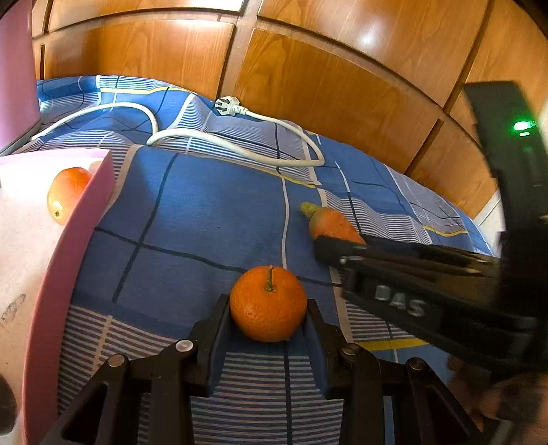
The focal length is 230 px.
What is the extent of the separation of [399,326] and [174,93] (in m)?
0.346

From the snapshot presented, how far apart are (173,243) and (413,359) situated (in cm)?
13.7

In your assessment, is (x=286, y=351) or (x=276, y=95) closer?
(x=286, y=351)

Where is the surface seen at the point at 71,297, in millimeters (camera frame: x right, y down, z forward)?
(-105, 36, 79)

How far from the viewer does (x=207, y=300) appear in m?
0.112

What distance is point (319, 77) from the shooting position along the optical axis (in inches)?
11.66

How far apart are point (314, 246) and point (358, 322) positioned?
0.199 ft

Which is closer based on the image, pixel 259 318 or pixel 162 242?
pixel 259 318

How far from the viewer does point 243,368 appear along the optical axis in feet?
0.303

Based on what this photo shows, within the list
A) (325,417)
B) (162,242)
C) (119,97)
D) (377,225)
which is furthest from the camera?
(119,97)

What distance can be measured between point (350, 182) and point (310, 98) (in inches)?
6.43

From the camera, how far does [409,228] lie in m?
0.236

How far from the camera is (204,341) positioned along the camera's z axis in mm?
76

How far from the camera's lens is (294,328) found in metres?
0.098

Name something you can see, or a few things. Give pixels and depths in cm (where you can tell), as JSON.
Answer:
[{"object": "blue checked cloth", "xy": [200, 222], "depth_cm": 14.6}, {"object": "pink tray", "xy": [61, 259]}, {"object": "mandarin", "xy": [268, 303], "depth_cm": 9.4}]

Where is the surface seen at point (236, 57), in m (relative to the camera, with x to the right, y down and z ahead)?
(-0.052, -0.244, 0.270)

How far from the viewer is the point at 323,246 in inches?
5.89

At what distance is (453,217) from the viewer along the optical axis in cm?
32.9
